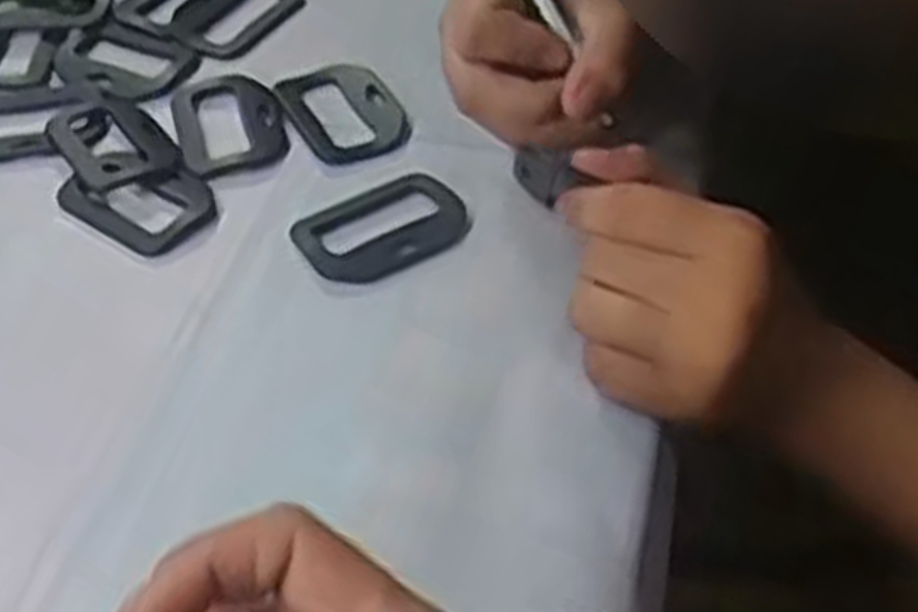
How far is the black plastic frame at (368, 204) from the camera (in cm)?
48.9
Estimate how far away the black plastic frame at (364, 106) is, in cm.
54.2
